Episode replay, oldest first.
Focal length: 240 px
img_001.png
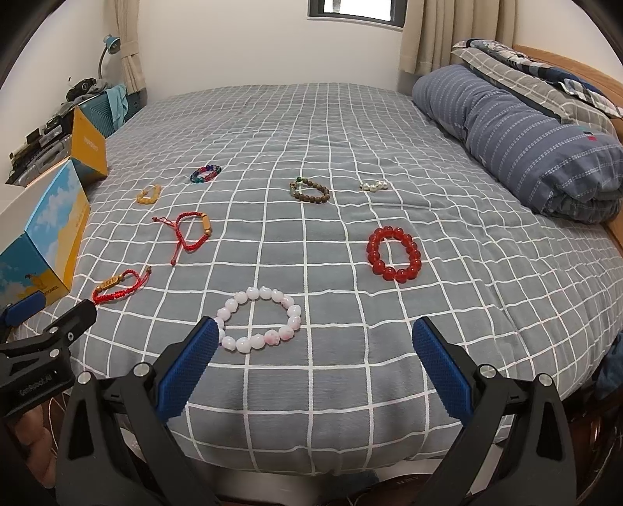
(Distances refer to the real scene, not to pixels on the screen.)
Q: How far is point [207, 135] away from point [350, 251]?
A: roughly 586 millimeters
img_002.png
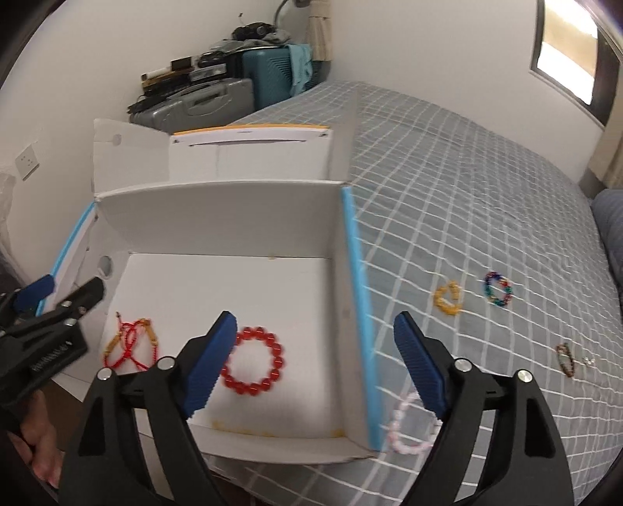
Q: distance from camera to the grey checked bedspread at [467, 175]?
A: roughly 560 millimeters
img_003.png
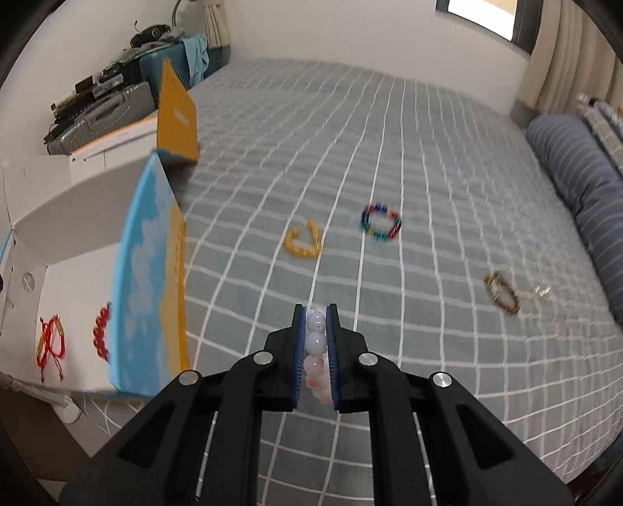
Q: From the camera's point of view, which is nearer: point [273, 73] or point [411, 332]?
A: point [411, 332]
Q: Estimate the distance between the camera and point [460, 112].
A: roughly 685 millimeters
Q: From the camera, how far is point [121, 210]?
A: roughly 228 millimeters
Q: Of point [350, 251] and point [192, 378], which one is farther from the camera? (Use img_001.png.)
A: point [350, 251]
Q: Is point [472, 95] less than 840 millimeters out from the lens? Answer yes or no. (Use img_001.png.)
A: yes
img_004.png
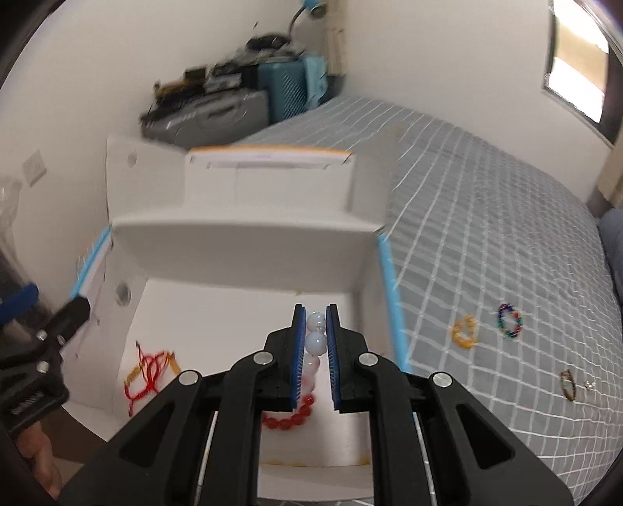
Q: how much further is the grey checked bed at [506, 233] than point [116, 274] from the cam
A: roughly 238 millimeters
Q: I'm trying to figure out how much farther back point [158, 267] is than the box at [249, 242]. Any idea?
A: roughly 38 millimeters
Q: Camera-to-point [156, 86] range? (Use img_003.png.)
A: roughly 611 millimeters
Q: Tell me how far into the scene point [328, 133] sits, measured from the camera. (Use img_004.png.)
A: roughly 767 millimeters
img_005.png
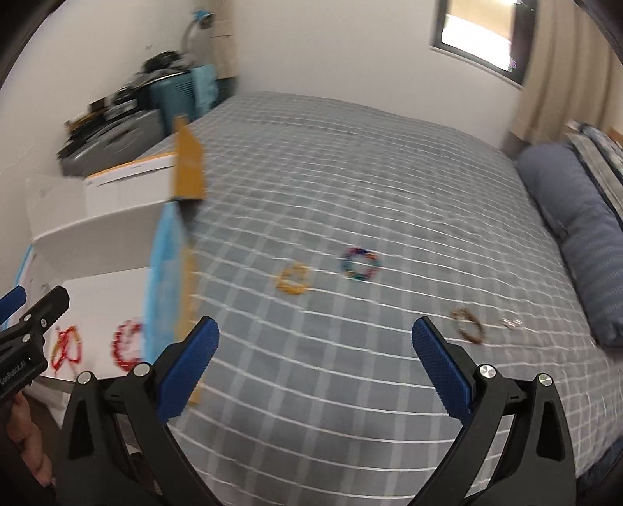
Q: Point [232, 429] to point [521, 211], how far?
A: roughly 970 millimeters
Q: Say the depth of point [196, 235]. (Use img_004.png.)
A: roughly 241 millimeters
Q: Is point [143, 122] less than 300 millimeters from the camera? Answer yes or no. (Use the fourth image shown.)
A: no
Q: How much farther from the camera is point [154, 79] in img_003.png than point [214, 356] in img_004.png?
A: 336 millimeters
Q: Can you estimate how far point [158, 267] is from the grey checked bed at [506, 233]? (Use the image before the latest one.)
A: roughly 730 millimeters
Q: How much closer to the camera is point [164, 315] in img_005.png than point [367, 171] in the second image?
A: 311 millimeters
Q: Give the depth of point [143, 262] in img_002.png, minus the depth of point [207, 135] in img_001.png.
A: -289 millimeters
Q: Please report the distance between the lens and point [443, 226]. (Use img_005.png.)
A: roughly 491 millimeters
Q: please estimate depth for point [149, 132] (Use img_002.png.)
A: roughly 320 millimeters
